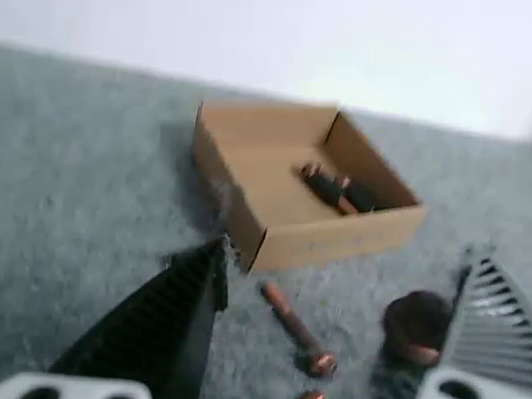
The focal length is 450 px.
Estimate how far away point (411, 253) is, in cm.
39.6
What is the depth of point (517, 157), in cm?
58.3
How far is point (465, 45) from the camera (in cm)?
53.6
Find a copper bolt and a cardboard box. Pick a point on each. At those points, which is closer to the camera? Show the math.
Copper bolt: at (322, 364), depth ~ 28.2 cm
Cardboard box: at (248, 145), depth ~ 45.1 cm
Compare the depths: 28.2 < 45.1
Closer: copper bolt
